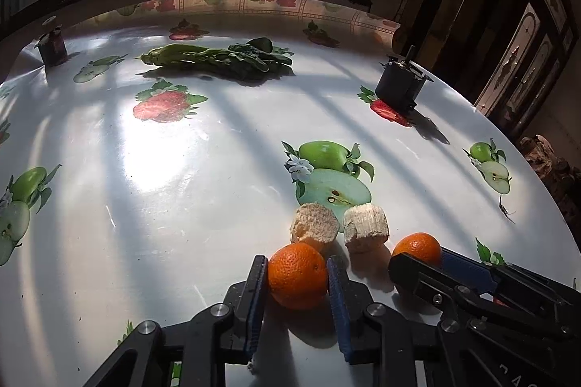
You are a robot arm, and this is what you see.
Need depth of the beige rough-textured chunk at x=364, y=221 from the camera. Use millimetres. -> Roughly 135mm.
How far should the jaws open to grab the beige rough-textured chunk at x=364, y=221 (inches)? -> Roughly 1.0in.
